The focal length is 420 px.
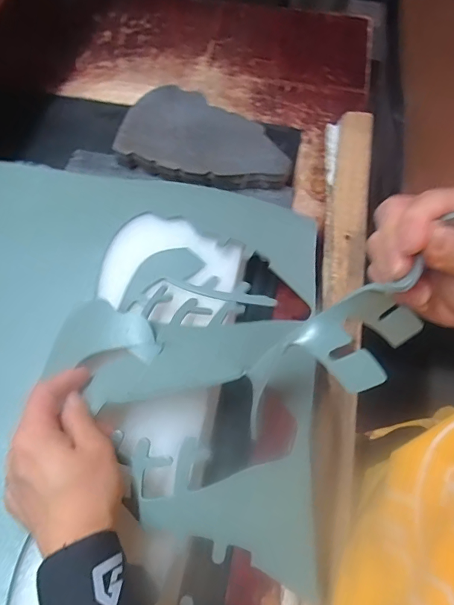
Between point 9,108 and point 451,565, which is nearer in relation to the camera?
point 451,565

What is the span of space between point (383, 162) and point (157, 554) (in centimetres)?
122.2

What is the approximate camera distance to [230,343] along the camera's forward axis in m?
0.31

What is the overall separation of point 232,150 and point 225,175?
3.4 cm

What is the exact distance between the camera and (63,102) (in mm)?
551

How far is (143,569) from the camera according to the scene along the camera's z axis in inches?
10.58

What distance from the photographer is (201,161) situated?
463 millimetres

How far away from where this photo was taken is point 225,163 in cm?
45.9

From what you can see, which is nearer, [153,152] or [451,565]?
[451,565]

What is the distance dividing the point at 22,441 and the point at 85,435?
0.04m

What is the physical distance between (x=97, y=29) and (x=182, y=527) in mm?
667

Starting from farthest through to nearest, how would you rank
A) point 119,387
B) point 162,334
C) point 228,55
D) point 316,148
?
point 228,55 > point 316,148 > point 162,334 > point 119,387

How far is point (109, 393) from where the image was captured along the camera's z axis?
0.29 meters

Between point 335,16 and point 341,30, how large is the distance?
0.087ft

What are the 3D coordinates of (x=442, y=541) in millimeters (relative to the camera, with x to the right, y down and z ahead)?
(107, 119, 195)

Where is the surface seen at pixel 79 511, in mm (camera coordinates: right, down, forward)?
(-84, 118, 228)

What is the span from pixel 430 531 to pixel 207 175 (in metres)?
0.38

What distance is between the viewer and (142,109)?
50.4 centimetres

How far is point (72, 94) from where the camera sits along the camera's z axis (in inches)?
21.96

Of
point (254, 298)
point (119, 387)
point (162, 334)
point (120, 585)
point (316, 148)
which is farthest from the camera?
point (316, 148)

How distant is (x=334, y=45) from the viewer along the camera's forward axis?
61.2cm

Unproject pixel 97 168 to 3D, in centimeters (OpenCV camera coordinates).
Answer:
(-14.6, -15.0, 48.8)
